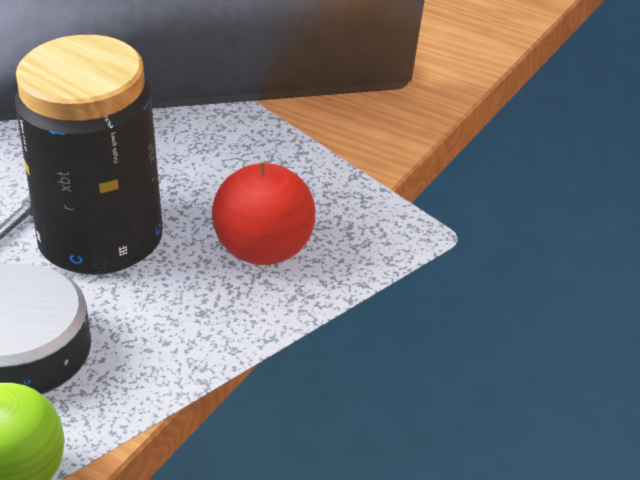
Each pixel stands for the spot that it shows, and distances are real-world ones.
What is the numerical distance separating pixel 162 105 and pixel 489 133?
120.1 cm

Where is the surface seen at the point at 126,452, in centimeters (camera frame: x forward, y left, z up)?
(80.3, 10.3, -11.3)

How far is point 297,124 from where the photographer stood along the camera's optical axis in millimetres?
1042

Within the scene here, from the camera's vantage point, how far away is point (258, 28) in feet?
3.268

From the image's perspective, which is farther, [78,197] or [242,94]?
[242,94]

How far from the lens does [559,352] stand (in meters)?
1.836

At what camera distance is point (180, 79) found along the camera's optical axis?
1.033 metres

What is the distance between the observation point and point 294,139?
1027 millimetres

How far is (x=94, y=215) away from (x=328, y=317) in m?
0.149

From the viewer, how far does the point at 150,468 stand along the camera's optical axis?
0.822 m

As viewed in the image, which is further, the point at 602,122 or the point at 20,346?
the point at 602,122

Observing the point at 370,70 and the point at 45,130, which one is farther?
the point at 370,70

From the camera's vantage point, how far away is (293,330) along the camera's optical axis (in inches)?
34.50

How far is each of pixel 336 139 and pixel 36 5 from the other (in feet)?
0.723

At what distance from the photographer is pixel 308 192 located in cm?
90.6

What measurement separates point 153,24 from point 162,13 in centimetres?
1.2

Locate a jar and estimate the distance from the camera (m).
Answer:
(89,153), 0.852 m

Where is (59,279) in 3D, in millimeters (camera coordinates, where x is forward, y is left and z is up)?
(859, 149, -23)
